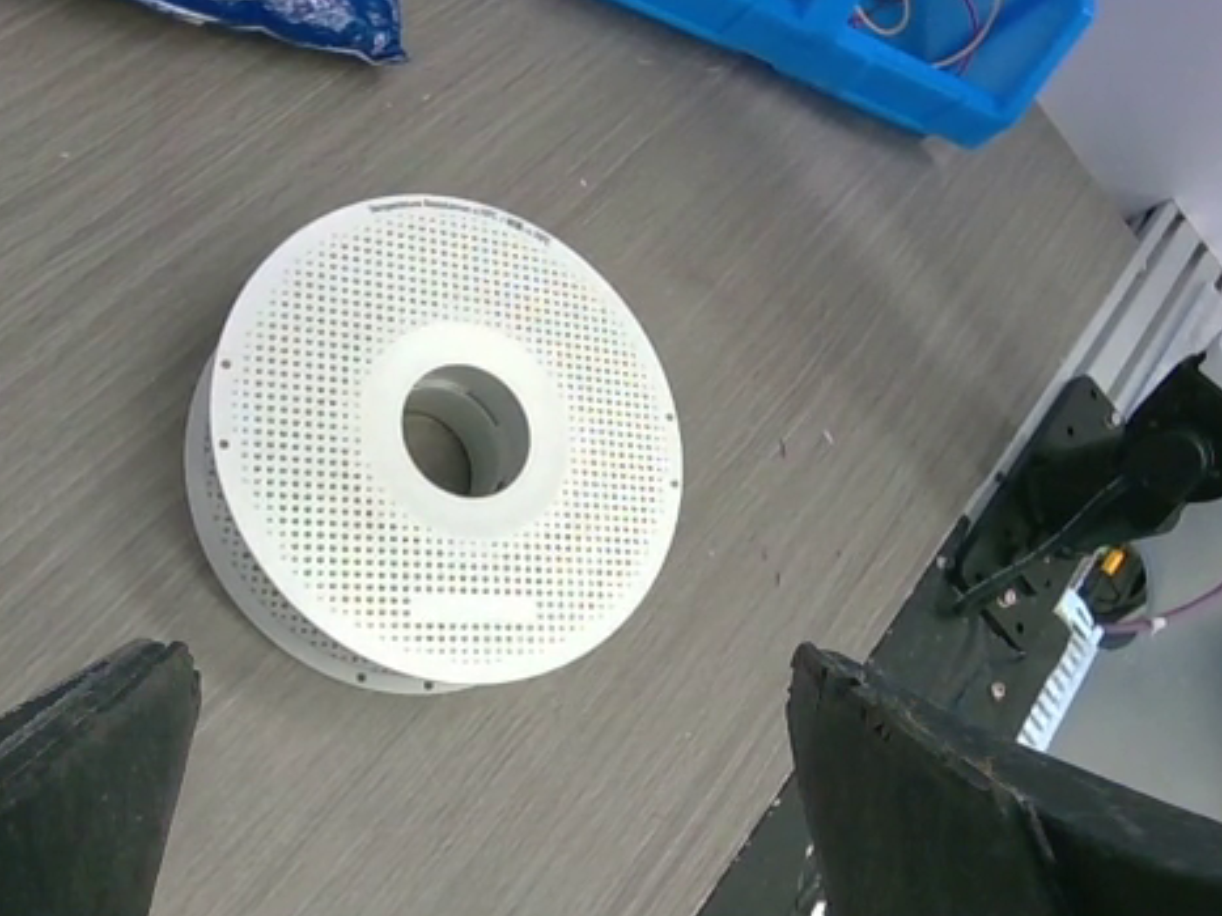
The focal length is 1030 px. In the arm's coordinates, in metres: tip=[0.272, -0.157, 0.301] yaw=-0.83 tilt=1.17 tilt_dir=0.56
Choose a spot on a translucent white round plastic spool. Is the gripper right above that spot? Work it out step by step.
Translucent white round plastic spool: pixel (393, 582)
Where the gripper would land: (210, 752)
Offset right in the picture: about 0.053 m
Offset up in the picture: about 0.060 m
Picture right, in the arm's axes = (cos(yaw), sin(yaw)) = (cos(-0.83), sin(-0.83)) = (0.675, -0.738)
Picture up, in the arm's axes = (-sin(yaw), cos(yaw)) = (0.738, 0.675)
Move = offset right * picture right + offset up * picture up = 0.053 * (0.675, -0.738) + 0.060 * (0.738, 0.675) = (0.080, 0.001) m
Target = tip + move = (0.272, -0.157) + (0.080, 0.001) = (0.352, -0.156) m
Distance to move = sqrt(0.080^2 + 0.001^2) = 0.080 m
Lined up (within 0.02 m)? 0.080 >= 0.02, so no
